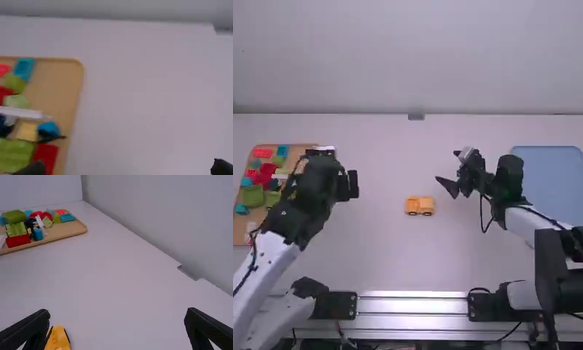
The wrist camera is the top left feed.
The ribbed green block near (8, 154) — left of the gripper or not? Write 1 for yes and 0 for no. 1
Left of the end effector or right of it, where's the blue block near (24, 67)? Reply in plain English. I'm going with left.
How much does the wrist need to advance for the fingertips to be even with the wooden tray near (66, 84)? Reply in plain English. 30.6 cm along the approach axis.
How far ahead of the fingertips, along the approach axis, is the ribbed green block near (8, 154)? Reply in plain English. That'd be 17.2 cm.
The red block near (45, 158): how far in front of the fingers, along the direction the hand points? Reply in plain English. Close to 16.7 cm.
